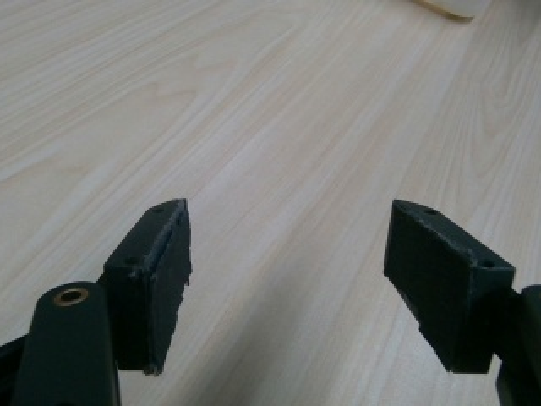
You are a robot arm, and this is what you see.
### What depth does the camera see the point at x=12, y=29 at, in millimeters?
Around 224 mm.

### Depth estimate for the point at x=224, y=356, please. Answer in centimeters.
About 13.9 cm from the camera.

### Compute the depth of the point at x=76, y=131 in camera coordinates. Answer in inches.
Roughly 7.4 in from the viewpoint.

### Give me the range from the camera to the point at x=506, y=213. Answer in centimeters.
Somewhere near 20.7 cm.

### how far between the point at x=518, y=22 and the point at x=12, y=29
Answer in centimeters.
It's about 42.3 cm.

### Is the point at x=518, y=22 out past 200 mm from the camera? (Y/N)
Y

